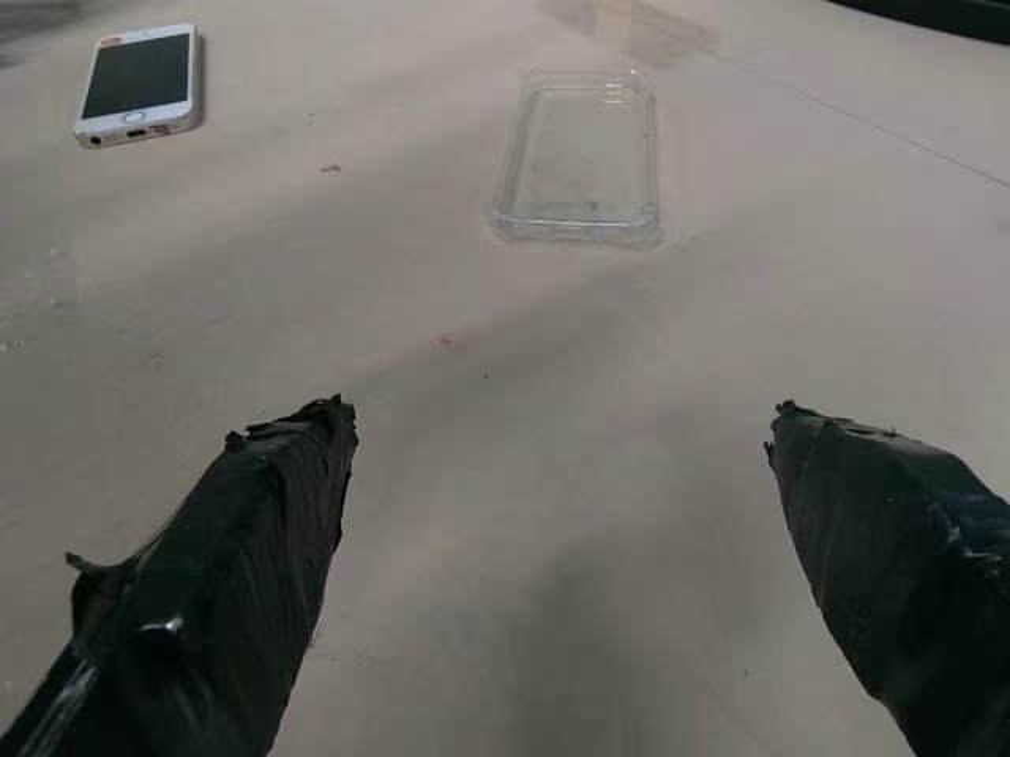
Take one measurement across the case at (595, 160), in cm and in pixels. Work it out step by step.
Real size ≈ 6.1 cm
Opposite edges: (504, 160), (655, 160)
Apparent size = 655 − 504 = 151 px
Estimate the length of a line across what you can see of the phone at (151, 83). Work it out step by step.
Real size ≈ 5.9 cm
Opposite edges: (84, 94), (201, 76)
Apparent size = √((201 − 84)² + (94 − 76)²) = 118 px
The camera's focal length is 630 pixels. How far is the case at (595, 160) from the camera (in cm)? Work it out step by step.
Distance from the camera = focal length × real size ÷ apparent size = 630 × 6.1 ÷ 151 = 25.5 cm
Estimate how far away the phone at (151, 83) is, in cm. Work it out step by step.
Distance from the camera = focal length × real size ÷ apparent size = 630 × 5.9 ÷ 118 = 31.5 cm
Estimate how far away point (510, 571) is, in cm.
14.3
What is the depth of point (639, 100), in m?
0.283
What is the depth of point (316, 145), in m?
0.280
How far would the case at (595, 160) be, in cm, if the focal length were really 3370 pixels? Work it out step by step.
Distance from the camera = focal length × real size ÷ apparent size = 3370 × 6.1 ÷ 151 = 136.1 cm
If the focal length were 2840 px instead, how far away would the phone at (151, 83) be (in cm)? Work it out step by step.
Distance from the camera = focal length × real size ÷ apparent size = 2840 × 5.9 ÷ 118 = 142.0 cm
